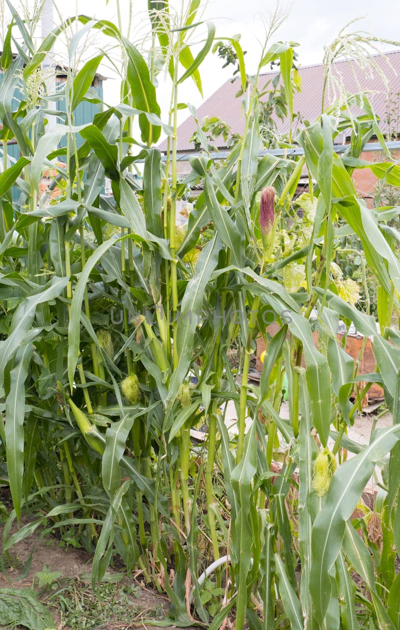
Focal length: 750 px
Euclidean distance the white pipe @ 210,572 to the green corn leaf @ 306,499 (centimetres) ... 59
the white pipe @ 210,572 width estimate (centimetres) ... 2
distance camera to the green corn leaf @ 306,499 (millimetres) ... 1862
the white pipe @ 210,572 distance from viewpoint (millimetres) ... 2289
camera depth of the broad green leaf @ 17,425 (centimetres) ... 214
